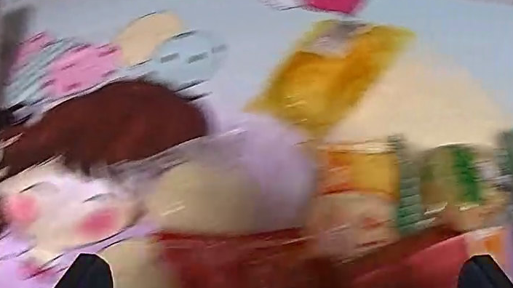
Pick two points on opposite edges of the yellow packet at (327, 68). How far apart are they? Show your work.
True size ~ 5.7 cm
Edge pixels: (298, 42), (362, 99)
Size in pixels = sqrt((362 - 298)**2 + (99 - 42)**2) = 86 px
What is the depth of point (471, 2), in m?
0.380
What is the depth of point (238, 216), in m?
0.217
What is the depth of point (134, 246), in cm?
23.7
